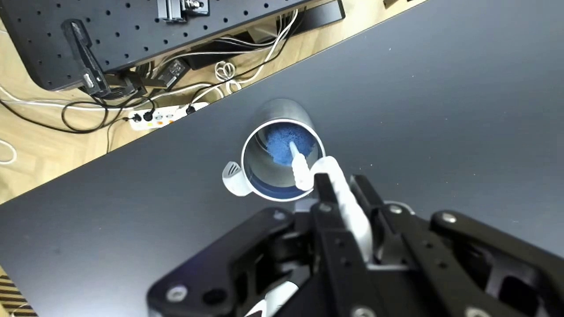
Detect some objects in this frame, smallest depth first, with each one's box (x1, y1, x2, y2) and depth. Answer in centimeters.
- black clamp: [62, 19, 111, 96]; 43.9 cm
- black perforated board: [0, 0, 315, 90]; 45.3 cm
- black power adapter: [155, 58, 190, 91]; 122.2 cm
- white cable: [215, 10, 298, 94]; 122.6 cm
- white power strip: [128, 102, 209, 131]; 125.7 cm

